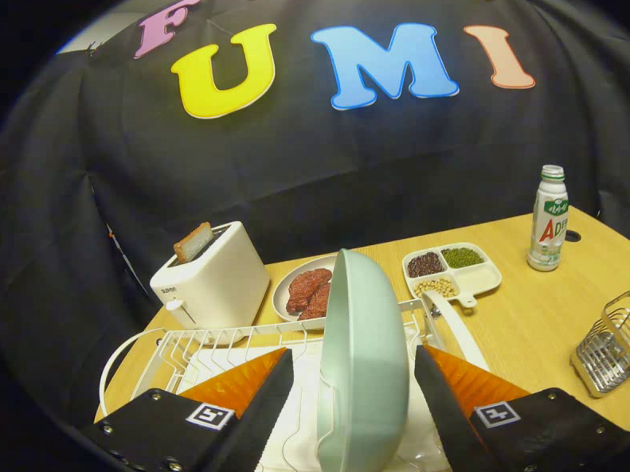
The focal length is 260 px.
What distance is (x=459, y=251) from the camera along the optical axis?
439mm

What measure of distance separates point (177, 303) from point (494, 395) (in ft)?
1.300

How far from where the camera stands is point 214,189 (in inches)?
26.05

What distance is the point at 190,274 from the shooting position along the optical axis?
1.116ft

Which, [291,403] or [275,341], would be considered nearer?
[291,403]

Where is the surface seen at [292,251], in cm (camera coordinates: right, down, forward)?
(-6.4, 5.0, 72.9)

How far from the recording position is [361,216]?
0.681 metres

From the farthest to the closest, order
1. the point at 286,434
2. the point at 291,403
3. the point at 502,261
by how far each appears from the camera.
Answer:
the point at 502,261
the point at 291,403
the point at 286,434

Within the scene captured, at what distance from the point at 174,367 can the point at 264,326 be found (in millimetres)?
219

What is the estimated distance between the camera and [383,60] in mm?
506

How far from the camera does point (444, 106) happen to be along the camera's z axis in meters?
0.544

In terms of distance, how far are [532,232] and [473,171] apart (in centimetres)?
35.2

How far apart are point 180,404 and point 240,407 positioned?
0.082ft

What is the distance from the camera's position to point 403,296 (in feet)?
1.310

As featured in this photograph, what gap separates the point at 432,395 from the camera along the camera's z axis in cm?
9.1

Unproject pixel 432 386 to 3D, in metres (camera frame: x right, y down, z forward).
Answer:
(0.052, 0.081, 0.093)

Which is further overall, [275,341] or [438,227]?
[438,227]

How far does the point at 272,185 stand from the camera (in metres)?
0.656

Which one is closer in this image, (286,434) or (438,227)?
(286,434)

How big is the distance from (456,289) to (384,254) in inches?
8.52

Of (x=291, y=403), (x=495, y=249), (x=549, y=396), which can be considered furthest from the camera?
(x=495, y=249)

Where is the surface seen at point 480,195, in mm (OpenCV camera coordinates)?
(464, -142, 627)

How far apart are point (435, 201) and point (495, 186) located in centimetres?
20.4
